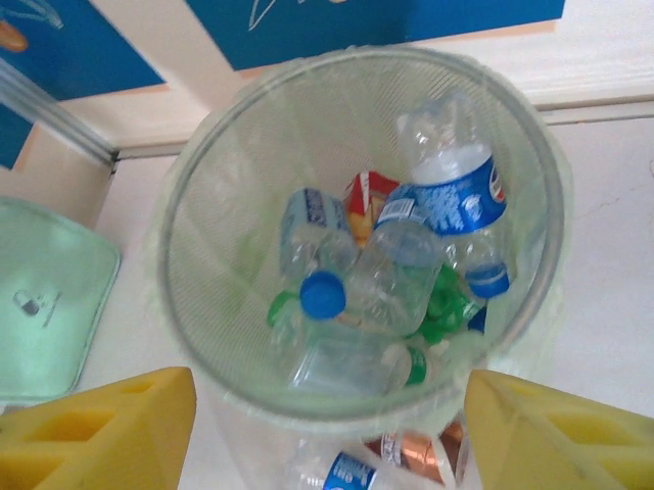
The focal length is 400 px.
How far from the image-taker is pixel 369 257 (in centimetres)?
30.3

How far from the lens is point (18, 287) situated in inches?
20.84

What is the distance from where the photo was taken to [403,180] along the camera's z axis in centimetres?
40.7

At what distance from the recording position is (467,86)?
263 mm

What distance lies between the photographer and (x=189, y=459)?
515mm

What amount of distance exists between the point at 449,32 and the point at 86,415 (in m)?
0.515

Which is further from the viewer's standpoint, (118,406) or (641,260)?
(641,260)

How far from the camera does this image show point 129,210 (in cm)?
73.3

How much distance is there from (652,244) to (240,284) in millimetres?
442

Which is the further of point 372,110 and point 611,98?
point 611,98

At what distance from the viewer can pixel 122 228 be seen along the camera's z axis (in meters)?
0.722

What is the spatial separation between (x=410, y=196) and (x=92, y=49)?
1.768 feet

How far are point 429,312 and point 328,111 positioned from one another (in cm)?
19.0

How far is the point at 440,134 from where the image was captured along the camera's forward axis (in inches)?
9.99

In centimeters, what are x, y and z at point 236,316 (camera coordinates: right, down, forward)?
(-7.2, 5.9, 32.8)

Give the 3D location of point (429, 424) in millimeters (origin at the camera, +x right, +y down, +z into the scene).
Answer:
(51, 87, 194)

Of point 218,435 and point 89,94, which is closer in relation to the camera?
point 218,435

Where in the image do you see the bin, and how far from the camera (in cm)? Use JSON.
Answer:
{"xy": [190, 204], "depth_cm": 31.3}
